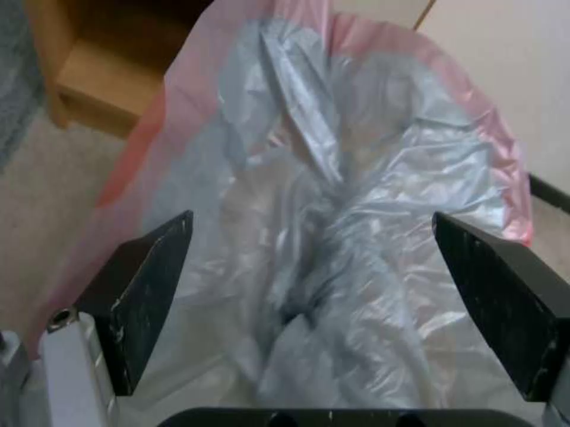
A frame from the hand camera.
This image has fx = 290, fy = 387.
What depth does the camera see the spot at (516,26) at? ~25.0 in
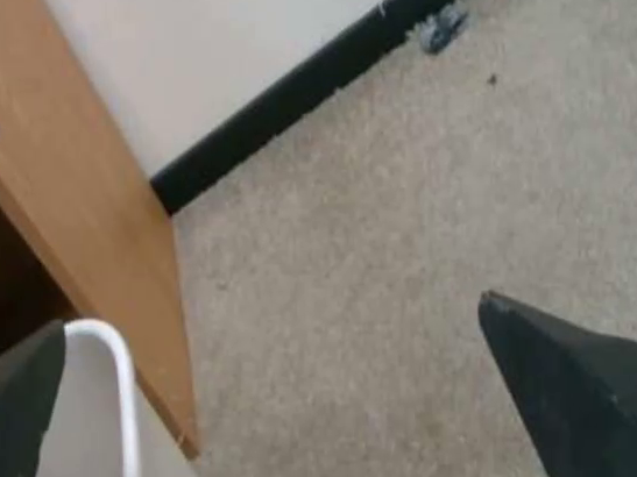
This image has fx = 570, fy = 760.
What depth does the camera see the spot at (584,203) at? ~21.8 in
